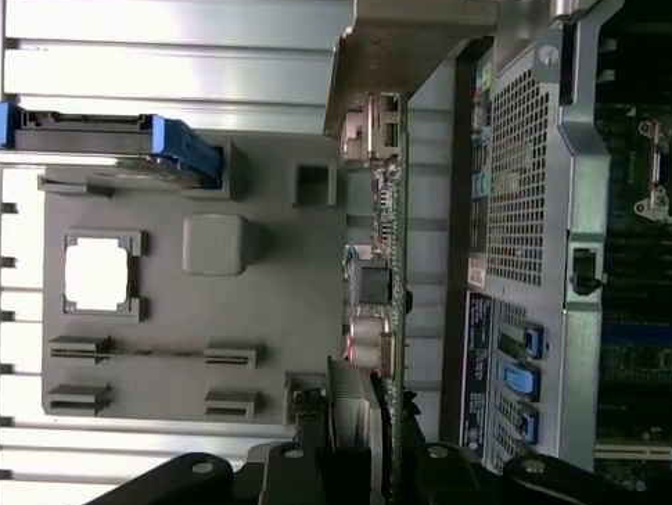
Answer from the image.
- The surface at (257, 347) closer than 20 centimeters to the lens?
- nope
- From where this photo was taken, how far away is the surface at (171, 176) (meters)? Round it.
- 0.29 meters
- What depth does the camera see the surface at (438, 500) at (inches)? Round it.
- 4 inches
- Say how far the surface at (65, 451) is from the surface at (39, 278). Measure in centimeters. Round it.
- 13 centimeters
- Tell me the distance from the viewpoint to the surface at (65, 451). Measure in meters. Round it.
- 0.40 meters
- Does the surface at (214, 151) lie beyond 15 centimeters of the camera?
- yep
